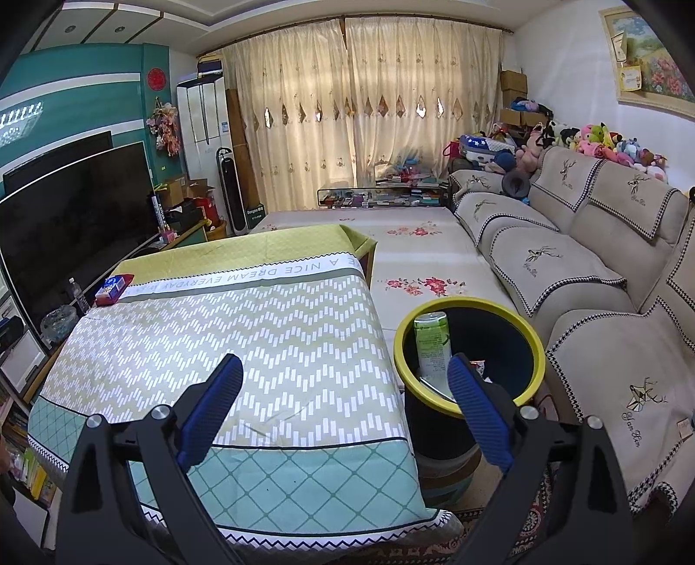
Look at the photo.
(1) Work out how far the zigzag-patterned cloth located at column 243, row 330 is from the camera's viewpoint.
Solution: ~339 mm
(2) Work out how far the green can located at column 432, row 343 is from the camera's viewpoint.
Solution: ~364 mm
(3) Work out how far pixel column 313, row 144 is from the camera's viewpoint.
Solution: ~2604 mm
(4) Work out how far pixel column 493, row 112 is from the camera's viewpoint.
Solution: ~2033 mm
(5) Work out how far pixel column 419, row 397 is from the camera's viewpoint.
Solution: ~290 mm
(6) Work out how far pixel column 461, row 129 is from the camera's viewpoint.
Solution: ~2256 mm
